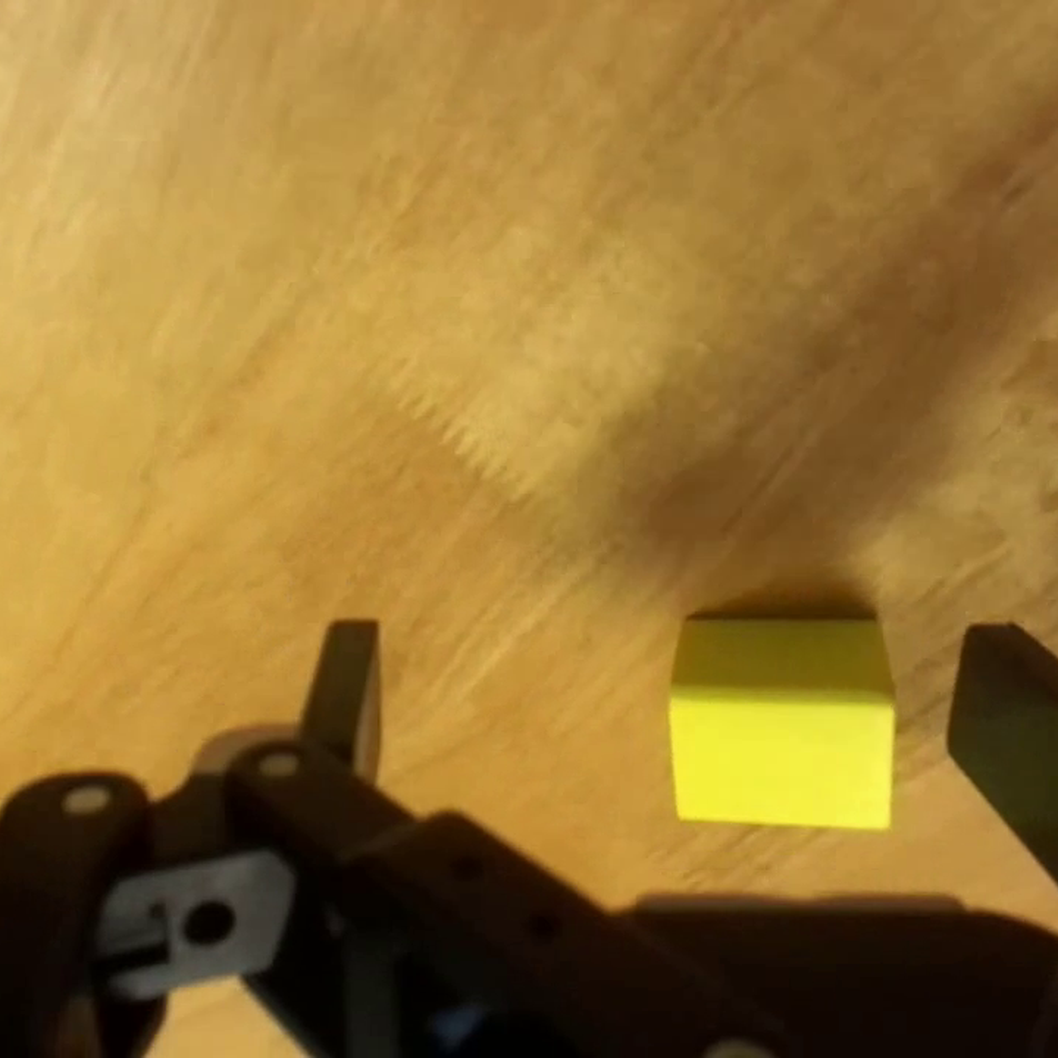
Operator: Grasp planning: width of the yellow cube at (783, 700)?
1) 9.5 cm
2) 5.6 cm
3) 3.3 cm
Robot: 3
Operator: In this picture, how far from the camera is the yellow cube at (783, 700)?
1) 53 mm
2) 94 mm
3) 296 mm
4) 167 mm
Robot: 4
